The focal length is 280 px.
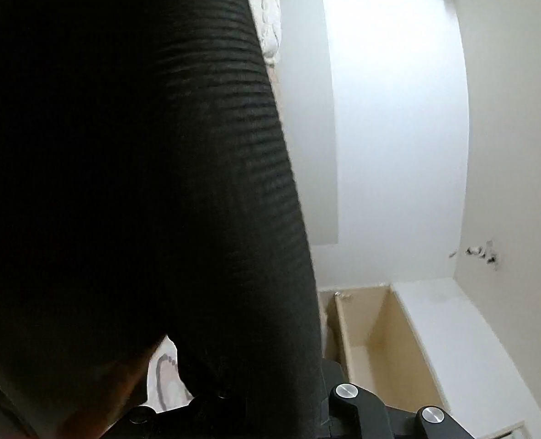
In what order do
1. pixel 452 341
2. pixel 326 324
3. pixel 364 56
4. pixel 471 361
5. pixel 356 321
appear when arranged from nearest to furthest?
pixel 471 361 < pixel 452 341 < pixel 364 56 < pixel 326 324 < pixel 356 321

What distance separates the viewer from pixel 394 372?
947 millimetres

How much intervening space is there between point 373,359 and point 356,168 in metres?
0.83

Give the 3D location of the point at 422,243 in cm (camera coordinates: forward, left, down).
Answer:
(114.4, -68.9, 9.0)

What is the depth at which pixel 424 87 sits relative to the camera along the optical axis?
900mm

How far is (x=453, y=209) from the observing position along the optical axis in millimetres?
1065

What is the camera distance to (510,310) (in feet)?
2.27

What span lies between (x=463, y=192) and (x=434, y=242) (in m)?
0.27

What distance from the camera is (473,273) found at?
0.97m

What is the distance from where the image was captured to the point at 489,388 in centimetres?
49.9

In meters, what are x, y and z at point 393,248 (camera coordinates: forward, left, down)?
(1.168, -0.549, 0.118)

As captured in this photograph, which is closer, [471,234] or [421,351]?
[421,351]

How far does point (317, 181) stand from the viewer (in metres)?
1.09

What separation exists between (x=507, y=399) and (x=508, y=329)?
0.33m

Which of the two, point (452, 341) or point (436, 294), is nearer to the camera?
point (452, 341)

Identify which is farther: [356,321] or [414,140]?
[356,321]

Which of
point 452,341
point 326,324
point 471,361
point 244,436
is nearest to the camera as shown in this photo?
point 244,436

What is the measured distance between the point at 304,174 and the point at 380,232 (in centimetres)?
41.6

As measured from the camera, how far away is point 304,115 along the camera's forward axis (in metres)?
0.99

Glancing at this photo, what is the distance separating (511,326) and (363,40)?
1.18m

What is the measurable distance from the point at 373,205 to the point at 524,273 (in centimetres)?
66.5

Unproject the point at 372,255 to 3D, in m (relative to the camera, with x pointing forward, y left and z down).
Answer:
(1.189, -0.455, 0.152)

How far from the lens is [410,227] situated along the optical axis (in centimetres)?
112.2
